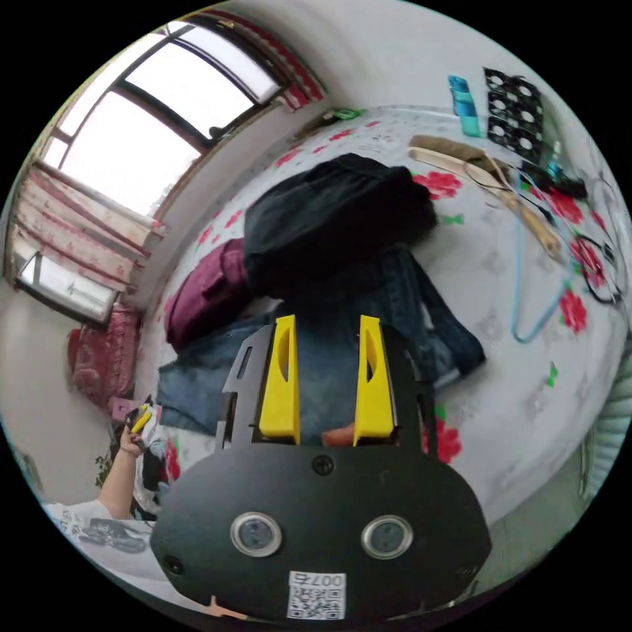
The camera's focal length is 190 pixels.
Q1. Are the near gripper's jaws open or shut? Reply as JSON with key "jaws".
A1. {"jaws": "open"}

Q2. How far off is the black garment at (336, 217) from the jeans at (326, 375)? Reply in plain English.
A2. It's about 27 centimeters.

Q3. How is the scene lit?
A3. Daylight comes through a bright, overexposed window at the upper left.

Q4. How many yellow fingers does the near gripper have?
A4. Two yellow fingers

